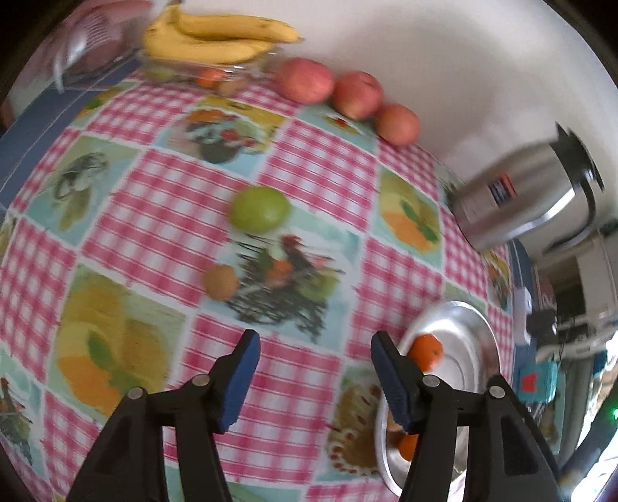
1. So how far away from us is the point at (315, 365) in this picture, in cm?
18 centimeters
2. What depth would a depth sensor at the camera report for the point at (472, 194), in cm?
30 centimeters
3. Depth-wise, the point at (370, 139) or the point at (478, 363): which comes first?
The point at (478, 363)
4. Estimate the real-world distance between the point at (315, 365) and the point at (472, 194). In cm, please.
34 centimeters
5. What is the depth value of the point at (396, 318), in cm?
23 centimeters
